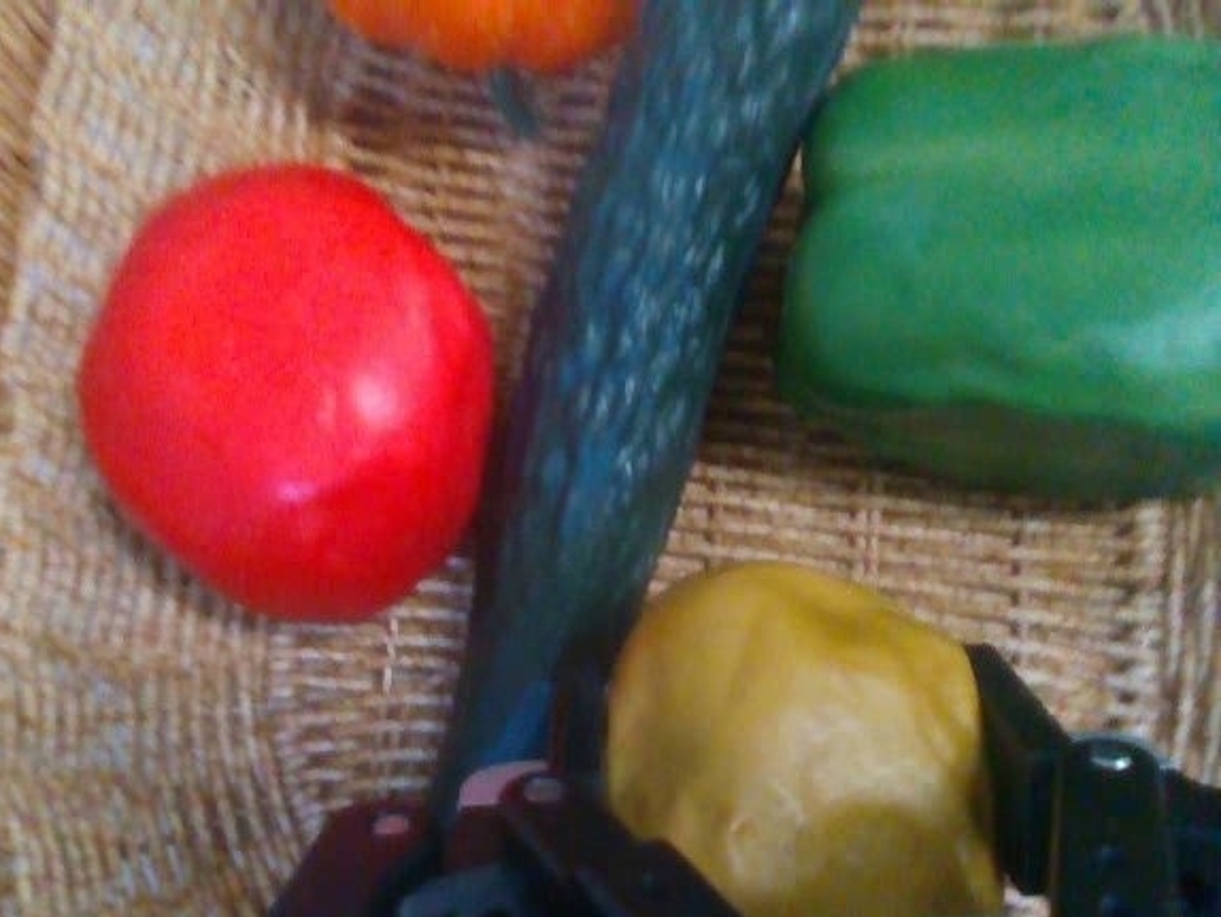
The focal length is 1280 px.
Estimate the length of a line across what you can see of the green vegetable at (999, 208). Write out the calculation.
True size ≈ 7.5 cm
Opposite edges: (999, 47), (999, 488)
Size in the image = 488 - 47 = 441 px
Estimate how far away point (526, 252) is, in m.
0.265
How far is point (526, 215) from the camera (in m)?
0.267
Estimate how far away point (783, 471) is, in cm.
25.0
